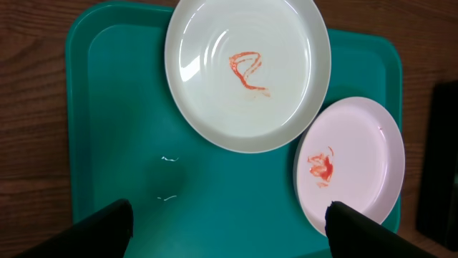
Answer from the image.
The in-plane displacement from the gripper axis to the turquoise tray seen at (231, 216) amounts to 3mm to the right and 133mm down.
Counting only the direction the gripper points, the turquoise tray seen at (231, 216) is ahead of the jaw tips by 124mm.
